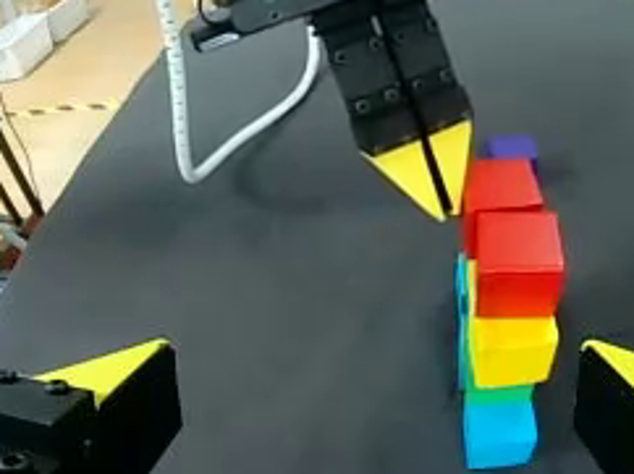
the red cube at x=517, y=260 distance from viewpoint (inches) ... 7.5
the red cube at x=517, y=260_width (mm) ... 32
